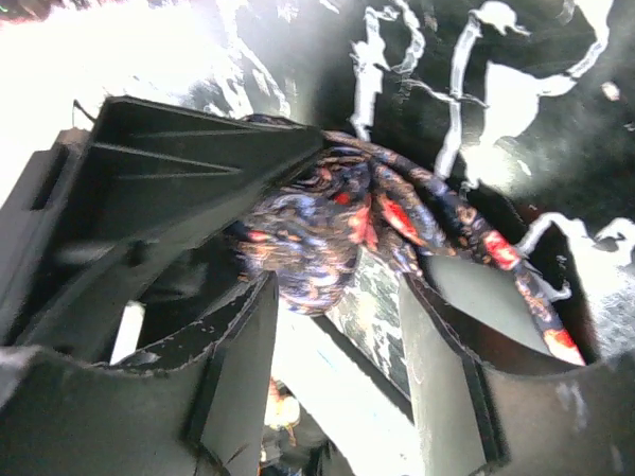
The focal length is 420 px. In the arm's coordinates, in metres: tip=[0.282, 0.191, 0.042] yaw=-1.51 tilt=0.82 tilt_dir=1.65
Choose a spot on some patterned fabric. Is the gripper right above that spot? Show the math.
Patterned fabric: pixel (364, 195)
Where the gripper would land: (397, 232)
Gap right in the image ~ -0.009 m
Gap up in the image ~ 0.022 m
Image right, in the arm's axes = (cos(yaw), sin(yaw)) = (cos(-1.51), sin(-1.51)) = (0.061, -0.998)
Image up, in the arm's axes = (-sin(yaw), cos(yaw)) = (0.998, 0.061)
Move = gap right * image right + gap up * image up = -0.009 * (0.061, -0.998) + 0.022 * (0.998, 0.061) = (0.021, 0.010) m
Goal = tip + move = (0.282, 0.191) + (0.021, 0.010) = (0.303, 0.201) m
Length of the move = sqrt(0.021**2 + 0.010**2) = 0.023 m
Lined up (within 0.02 m)? 0.023 >= 0.02, so no
